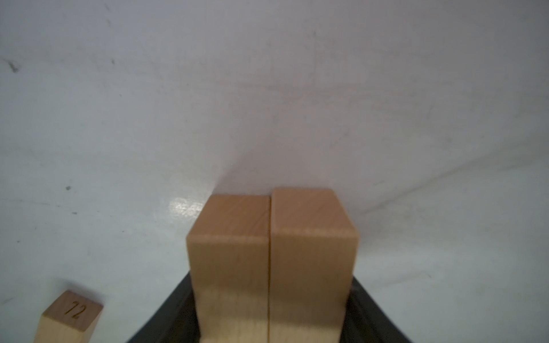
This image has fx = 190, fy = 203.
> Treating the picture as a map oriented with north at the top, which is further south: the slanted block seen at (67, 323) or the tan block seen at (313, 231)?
the slanted block
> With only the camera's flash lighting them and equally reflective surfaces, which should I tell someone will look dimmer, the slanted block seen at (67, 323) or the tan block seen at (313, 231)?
the slanted block
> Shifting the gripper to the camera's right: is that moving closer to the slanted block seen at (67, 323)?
no
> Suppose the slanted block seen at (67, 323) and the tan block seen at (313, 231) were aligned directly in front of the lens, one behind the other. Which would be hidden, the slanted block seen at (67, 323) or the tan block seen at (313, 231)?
the slanted block
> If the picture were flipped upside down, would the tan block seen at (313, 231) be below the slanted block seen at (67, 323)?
yes
